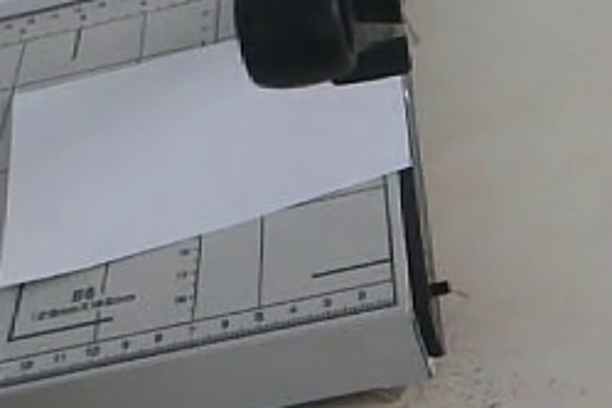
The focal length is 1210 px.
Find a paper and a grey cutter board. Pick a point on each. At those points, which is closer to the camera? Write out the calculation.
Paper: pixel (158, 151), depth ≈ 40.8 cm
Grey cutter board: pixel (291, 308), depth ≈ 34.1 cm
Depths: 34.1 < 40.8
Answer: grey cutter board
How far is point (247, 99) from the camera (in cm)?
41.6
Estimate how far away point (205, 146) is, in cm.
40.4
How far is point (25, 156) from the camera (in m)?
0.423
